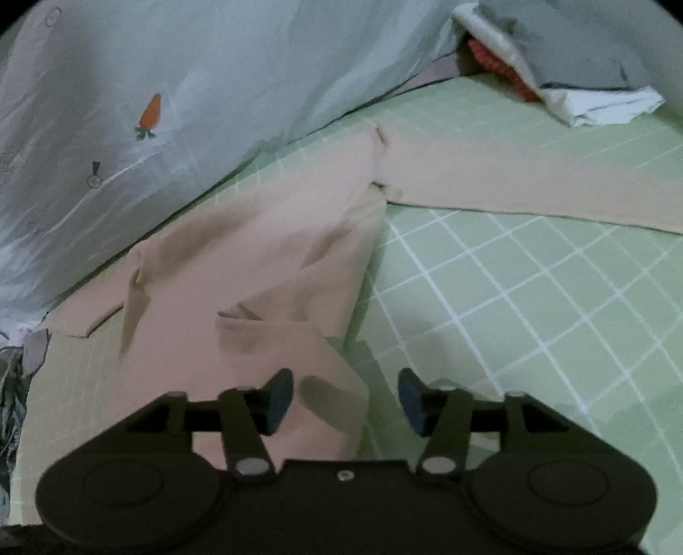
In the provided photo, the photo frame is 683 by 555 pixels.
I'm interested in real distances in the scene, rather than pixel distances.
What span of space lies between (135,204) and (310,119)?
0.329 m

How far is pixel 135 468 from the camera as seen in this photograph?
0.046 metres

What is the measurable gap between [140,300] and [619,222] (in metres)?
0.512

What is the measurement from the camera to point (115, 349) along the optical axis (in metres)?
0.313

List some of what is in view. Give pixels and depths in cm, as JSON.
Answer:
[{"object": "sleeve", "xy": [512, 175], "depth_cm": 26.4}]

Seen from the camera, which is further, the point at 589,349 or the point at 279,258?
the point at 279,258

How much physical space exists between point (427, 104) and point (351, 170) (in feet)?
0.695

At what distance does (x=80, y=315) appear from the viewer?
0.425 metres

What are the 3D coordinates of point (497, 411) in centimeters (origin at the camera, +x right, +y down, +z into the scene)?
(4.1, 3.2, 8.0)

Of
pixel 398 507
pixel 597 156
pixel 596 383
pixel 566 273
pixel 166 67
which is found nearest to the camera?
pixel 398 507

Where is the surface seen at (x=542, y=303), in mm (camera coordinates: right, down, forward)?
(123, 3, 181)

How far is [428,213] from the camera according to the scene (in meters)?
0.266

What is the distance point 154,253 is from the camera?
1.116 feet

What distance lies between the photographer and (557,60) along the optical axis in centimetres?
26.3

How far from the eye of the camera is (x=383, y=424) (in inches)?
6.30

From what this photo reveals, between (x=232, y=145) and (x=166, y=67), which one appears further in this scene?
(x=232, y=145)

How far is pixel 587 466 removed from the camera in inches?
1.78

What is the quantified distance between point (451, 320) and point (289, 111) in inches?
16.57
